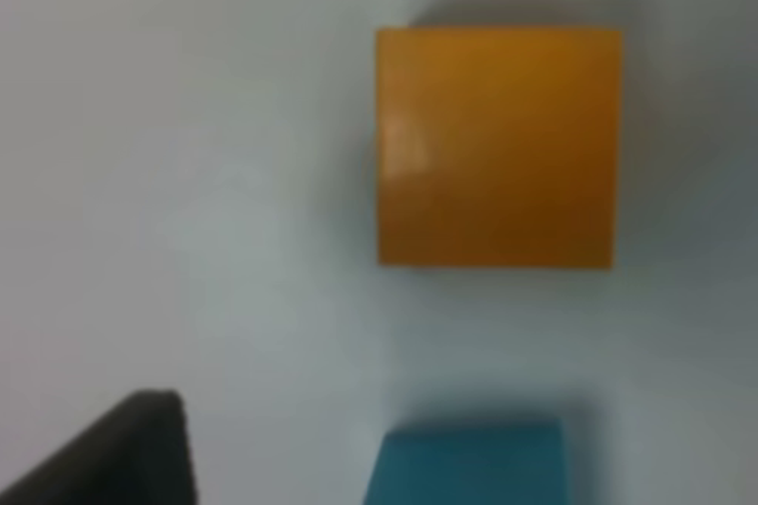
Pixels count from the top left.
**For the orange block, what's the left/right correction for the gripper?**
0.003 m to the right

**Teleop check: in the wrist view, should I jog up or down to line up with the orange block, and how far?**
0.028 m up

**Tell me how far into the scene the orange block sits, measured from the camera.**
Roughly 0.157 m

